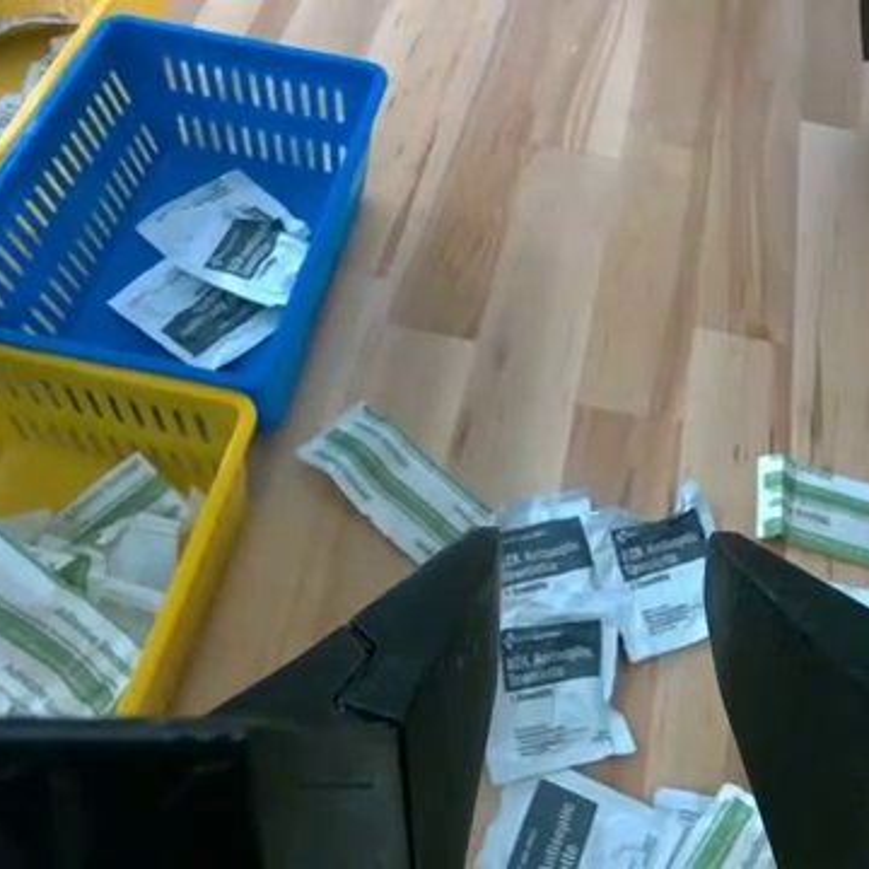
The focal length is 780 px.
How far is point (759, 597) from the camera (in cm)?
8.6
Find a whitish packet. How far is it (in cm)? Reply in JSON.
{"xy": [575, 824], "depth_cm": 24.0}
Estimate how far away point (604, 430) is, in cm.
30.7
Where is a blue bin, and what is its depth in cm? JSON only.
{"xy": [184, 105], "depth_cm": 32.6}
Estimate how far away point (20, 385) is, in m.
0.245
